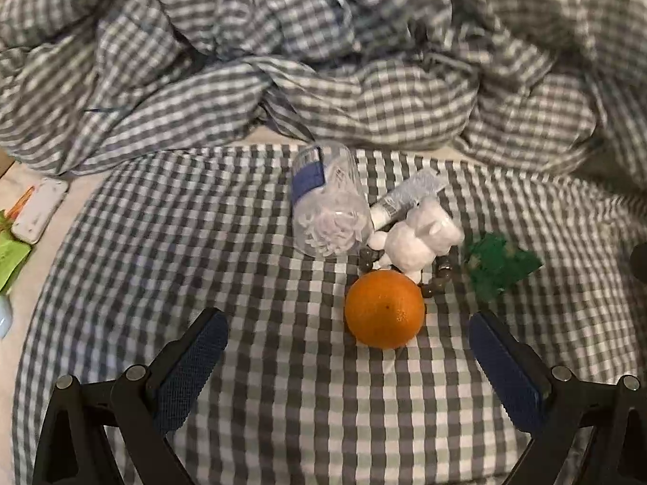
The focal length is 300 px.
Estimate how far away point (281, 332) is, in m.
0.201
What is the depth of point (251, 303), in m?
0.213
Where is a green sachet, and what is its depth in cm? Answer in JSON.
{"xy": [497, 265], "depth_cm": 21.3}
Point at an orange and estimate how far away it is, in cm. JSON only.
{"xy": [383, 304], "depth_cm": 18.3}
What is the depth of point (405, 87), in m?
0.293
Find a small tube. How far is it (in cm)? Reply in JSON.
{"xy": [426, 183], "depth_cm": 30.2}
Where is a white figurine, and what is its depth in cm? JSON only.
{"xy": [429, 233], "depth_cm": 21.7}
